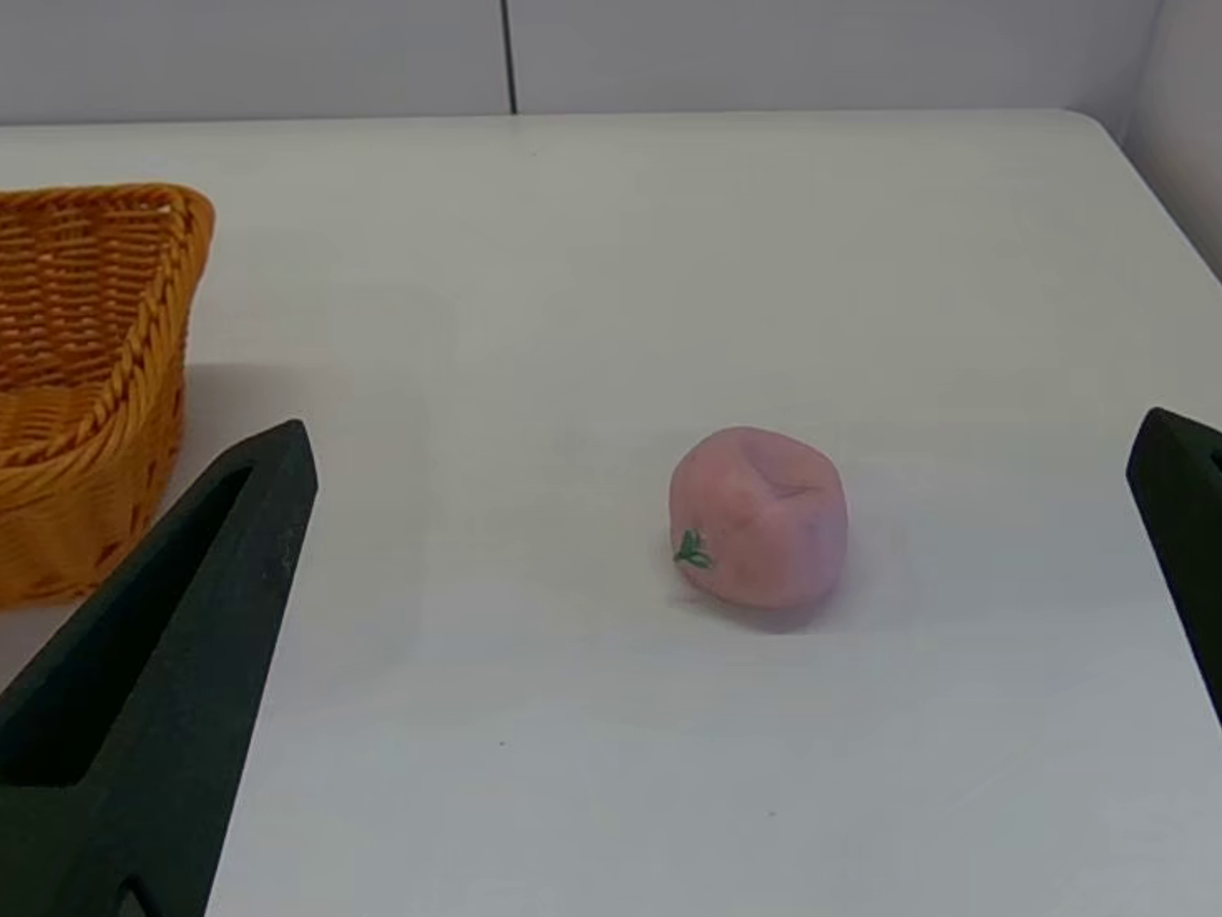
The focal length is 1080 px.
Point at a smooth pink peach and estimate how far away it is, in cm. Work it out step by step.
Pixel: (756, 482)
Edges: (757, 429), (757, 607)
Size in pixels = 607 - 429 = 178 px
Real size ~ 6.1 cm
Distance = focal length * real size / size in pixels = 1080 * 6.1 / 178 = 37.0 cm
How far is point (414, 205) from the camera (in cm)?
58.2
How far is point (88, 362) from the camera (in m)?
0.47
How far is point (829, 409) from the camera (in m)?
0.45
